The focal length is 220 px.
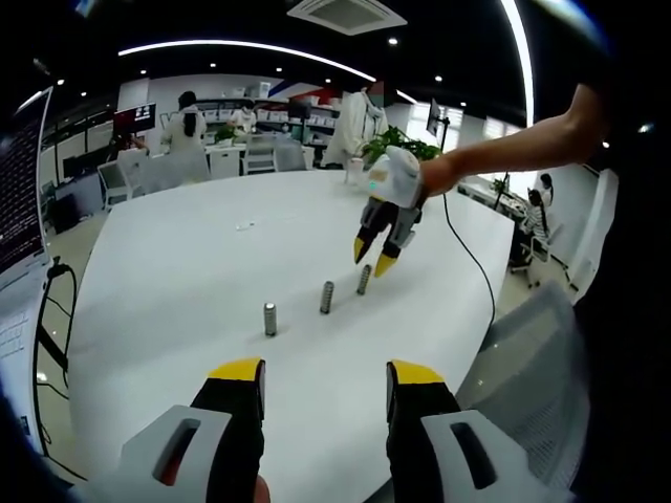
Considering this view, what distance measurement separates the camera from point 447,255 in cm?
57.5

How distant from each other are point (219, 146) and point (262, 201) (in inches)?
119.59

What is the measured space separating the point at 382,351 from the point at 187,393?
0.862 ft

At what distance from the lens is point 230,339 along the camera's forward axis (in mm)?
269

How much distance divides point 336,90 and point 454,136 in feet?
11.39

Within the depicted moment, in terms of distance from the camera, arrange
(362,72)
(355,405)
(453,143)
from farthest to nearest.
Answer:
(453,143) → (362,72) → (355,405)

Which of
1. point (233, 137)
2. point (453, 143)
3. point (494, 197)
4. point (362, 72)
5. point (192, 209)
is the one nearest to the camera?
point (192, 209)

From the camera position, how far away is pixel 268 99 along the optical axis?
13.987 feet

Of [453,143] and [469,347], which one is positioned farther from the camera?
[453,143]

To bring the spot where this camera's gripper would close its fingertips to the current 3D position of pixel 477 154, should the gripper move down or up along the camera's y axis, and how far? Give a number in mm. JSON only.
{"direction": "up", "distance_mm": 218}

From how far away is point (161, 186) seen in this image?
2.860 ft

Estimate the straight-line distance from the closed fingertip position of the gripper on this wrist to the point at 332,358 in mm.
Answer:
169

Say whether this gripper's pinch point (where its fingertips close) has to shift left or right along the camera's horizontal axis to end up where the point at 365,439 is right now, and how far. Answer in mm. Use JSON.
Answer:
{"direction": "right", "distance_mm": 35}

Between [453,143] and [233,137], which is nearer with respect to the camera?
[233,137]

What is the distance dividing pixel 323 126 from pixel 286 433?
5.98m

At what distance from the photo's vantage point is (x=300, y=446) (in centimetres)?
16.7

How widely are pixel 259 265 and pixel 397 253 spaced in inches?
10.17

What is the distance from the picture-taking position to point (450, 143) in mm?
4350

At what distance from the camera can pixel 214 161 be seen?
2371 millimetres

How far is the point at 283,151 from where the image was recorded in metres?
2.46

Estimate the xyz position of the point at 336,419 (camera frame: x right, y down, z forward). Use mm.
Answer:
(7, 174, 200)

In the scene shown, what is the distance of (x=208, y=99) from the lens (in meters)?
3.49

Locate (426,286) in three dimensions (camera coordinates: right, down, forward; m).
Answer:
(0.202, 0.052, 0.433)

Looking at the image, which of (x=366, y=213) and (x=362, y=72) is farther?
(x=362, y=72)

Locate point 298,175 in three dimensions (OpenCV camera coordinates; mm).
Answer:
(-173, -472, 1145)

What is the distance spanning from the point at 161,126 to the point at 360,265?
227.89 inches

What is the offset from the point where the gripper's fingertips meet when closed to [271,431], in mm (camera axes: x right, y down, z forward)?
(-65, 119, 61)
